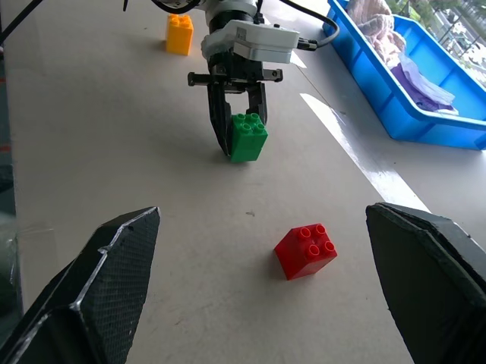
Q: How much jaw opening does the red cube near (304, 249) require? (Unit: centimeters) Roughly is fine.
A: 4
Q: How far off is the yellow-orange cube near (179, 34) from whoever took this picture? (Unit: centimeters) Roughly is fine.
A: 36
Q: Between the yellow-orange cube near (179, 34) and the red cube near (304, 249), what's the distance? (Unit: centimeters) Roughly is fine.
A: 30
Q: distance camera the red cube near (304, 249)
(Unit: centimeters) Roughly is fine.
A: 23
